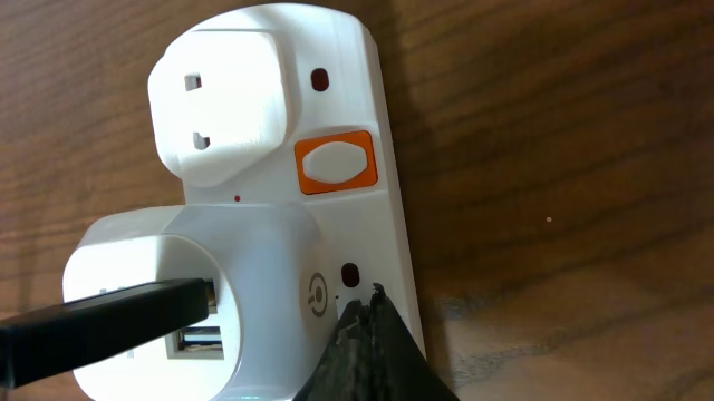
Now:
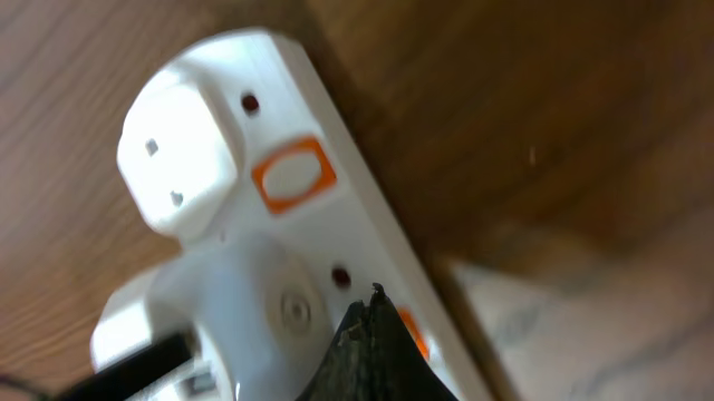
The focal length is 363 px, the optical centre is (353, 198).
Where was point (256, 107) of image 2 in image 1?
[325, 84]
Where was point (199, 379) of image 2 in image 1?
[193, 332]
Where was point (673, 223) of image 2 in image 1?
[645, 314]
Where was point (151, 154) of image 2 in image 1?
[189, 88]
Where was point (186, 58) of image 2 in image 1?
[272, 9]
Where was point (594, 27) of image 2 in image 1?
[638, 132]
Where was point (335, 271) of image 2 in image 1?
[346, 266]
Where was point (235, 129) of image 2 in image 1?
[296, 98]
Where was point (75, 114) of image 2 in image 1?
[91, 12]
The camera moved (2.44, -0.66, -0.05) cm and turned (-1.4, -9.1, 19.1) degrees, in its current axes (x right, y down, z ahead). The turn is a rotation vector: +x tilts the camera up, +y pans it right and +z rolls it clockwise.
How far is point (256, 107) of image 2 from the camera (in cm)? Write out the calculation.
Match in image 1: (325, 84)
Lens distortion: small
Corrected for the turn = (325, 84) rotated by (1.4, 9.1, -19.1) degrees = (344, 81)
Disparity in x = 344 - 256 = 88 px
Pixels from centre = 344 - 353 = -9 px
Depth = (focal length × move right - pixels from centre × move ahead) / disparity = (363 × 2.44 - (-9) × (-0.05)) / 88 = (885.72 - 0.45) / 88 = 885.27 / 88 = 10.1 cm
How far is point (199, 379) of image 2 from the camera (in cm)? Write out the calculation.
Match in image 1: (193, 332)
Lens distortion: small
Corrected for the turn = (193, 332) rotated by (1.4, 9.1, -19.1) degrees = (305, 350)
Disparity in x = 305 - 199 = 106 px
Pixels from centre = 305 - 353 = -48 px
Depth = (focal length × move right - pixels from centre × move ahead) / disparity = (363 × 2.44 - (-48) × (-0.05)) / 106 = (885.72 - 2.4) / 106 = 883.32 / 106 = 8.3 cm
